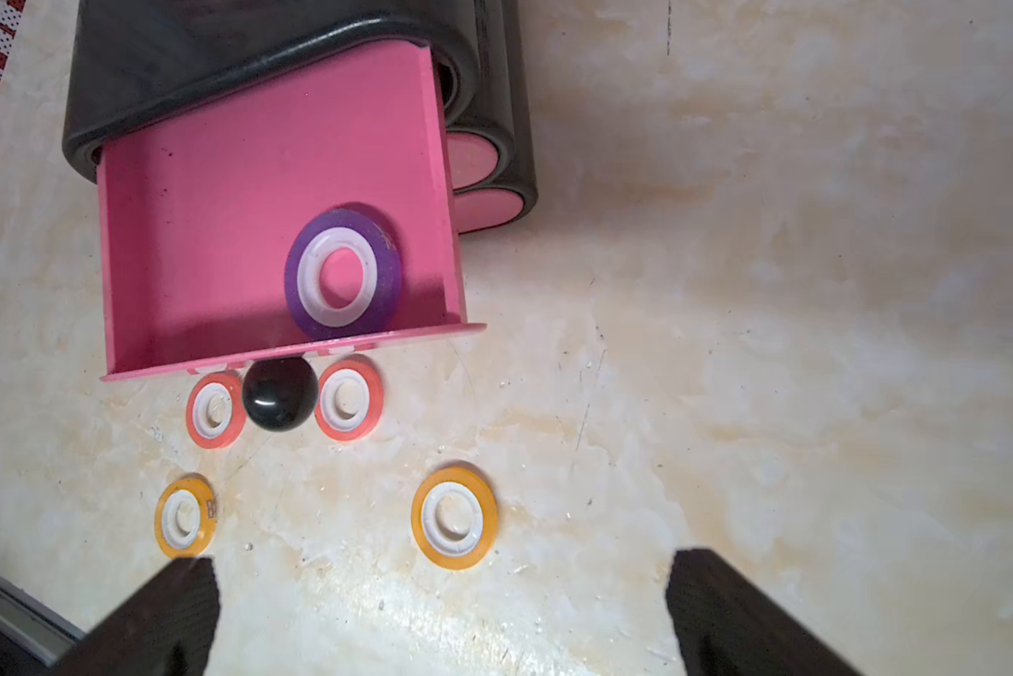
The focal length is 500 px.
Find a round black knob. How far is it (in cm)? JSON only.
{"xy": [281, 387], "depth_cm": 20.2}
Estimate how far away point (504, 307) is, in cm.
32.5
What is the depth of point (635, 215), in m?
0.30
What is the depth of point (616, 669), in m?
0.26
